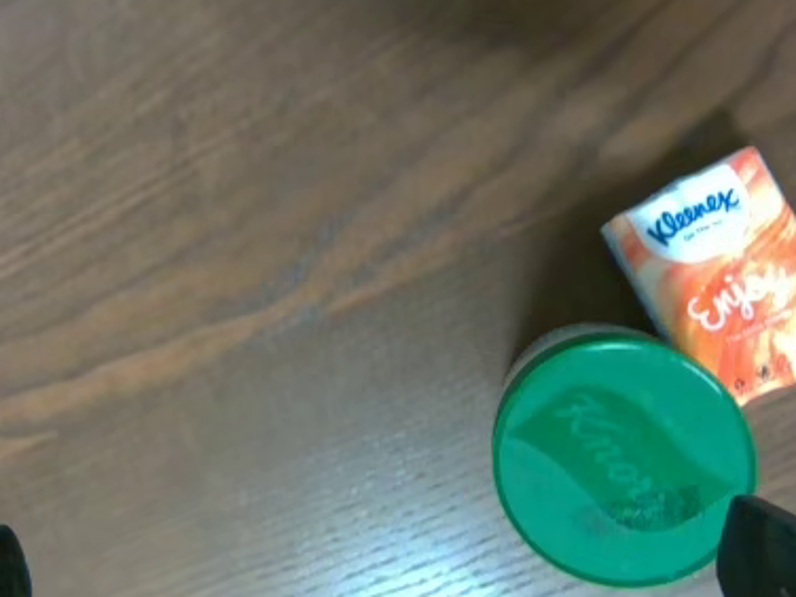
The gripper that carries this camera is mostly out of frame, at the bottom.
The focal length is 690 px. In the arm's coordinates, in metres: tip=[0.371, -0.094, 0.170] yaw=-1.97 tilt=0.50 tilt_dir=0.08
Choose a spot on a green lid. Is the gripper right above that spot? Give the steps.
Green lid: pixel (623, 439)
Spot straight below the gripper: (468, 416)
Error right in the image ≈ 0.047 m
Error up in the image ≈ 0.007 m (measured parallel to the ground, though from here the point appears below the landing spot)
Image right, in the arm's axes = (cos(yaw), sin(yaw)) = (cos(-1.97), sin(-1.97)) = (-0.389, -0.921)
Image up, in the arm's axes = (-sin(yaw), cos(yaw)) = (0.921, -0.389)
Move = error right × image right + error up × image up = 0.047 × (-0.389, -0.921) + 0.007 × (0.921, -0.389) = (-0.012, -0.046) m
New position = tip + move = (0.371, -0.094) + (-0.012, -0.046) = (0.359, -0.140) m
Length of the move = √((-0.012)² + (-0.046)²) = 0.048 m
Lined up (within 0.02 m)? 0.048 ≥ 0.02, so no
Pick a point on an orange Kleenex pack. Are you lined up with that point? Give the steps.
Orange Kleenex pack: pixel (712, 248)
Spot straight below the gripper: (468, 416)
Error right in the image ≈ 0.080 m
Error up in the image ≈ 0.060 m
Image right, in the arm's axes = (cos(yaw), sin(yaw)) = (cos(-1.97), sin(-1.97)) = (-0.389, -0.921)
Image up, in the arm's axes = (-sin(yaw), cos(yaw)) = (0.921, -0.389)
Move = error right × image right + error up × image up = 0.080 × (-0.389, -0.921) + 0.060 × (0.921, -0.389) = (0.024, -0.097) m
New position = tip + move = (0.371, -0.094) + (0.024, -0.097) = (0.395, -0.191) m
Length of the move = √(0.024² + (-0.097)²) = 0.100 m
Lined up (within 0.02 m)? 0.100 ≥ 0.02, so no
